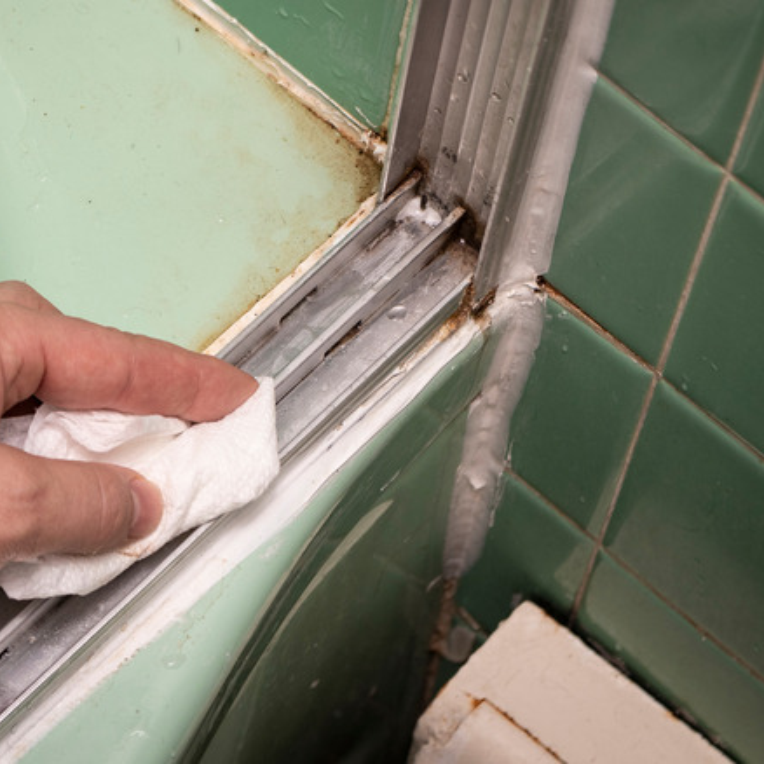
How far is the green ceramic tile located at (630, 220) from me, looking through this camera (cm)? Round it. 79 centimetres or so.
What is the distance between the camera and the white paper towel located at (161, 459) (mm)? Maybe 793 millimetres.
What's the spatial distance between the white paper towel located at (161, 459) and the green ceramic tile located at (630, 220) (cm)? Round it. approx 21 centimetres
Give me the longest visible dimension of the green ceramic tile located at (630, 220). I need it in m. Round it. I'd put the green ceramic tile located at (630, 220) at 0.10 metres.
